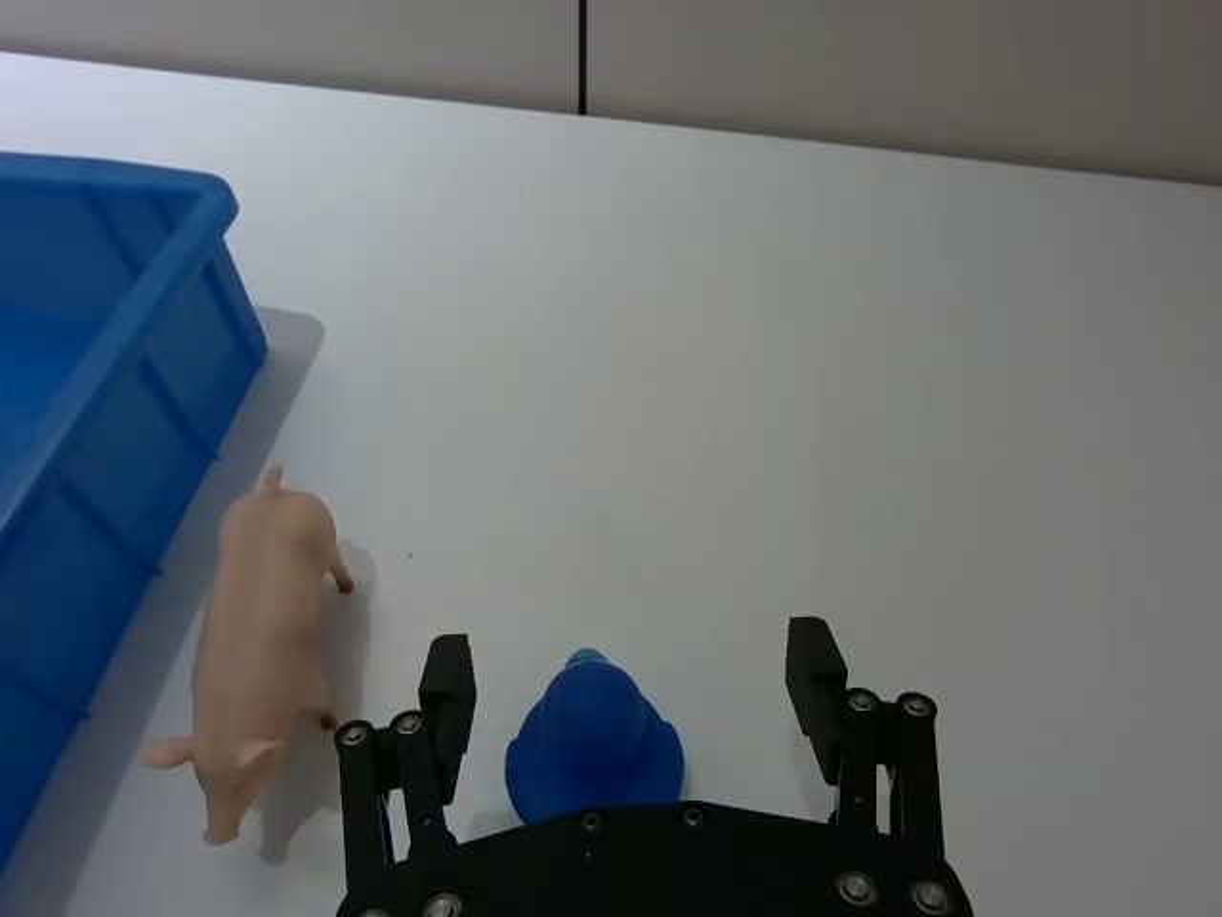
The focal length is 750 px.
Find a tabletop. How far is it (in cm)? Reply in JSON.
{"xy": [860, 346], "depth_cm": 32.4}
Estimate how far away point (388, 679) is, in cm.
23.5
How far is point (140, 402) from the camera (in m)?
0.231
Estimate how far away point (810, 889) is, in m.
0.102
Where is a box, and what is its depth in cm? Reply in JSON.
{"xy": [117, 381], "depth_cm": 21.3}
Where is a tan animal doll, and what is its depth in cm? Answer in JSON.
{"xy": [262, 642], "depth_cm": 18.8}
